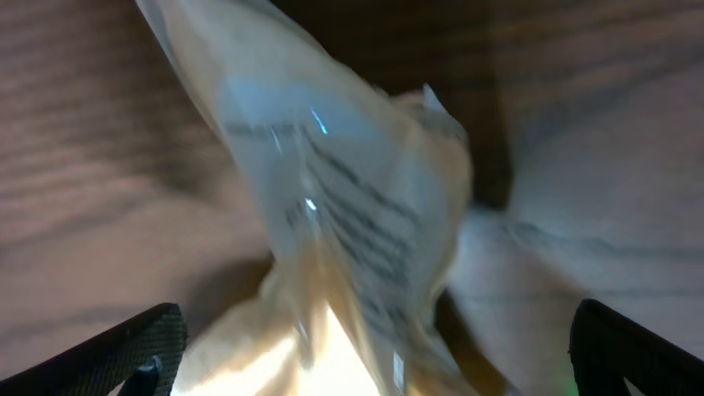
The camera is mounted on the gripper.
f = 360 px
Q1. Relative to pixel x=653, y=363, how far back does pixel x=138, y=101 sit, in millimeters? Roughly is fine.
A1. Roughly 53 millimetres

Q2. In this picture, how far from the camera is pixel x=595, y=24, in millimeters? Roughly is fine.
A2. Roughly 95 millimetres

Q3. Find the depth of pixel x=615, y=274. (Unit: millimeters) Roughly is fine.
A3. Roughly 127 millimetres

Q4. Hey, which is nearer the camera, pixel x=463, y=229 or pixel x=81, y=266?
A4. Pixel x=463, y=229

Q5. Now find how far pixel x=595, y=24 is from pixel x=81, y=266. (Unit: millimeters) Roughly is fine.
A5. Roughly 202 millimetres

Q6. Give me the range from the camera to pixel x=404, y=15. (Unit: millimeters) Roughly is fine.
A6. Roughly 98 millimetres

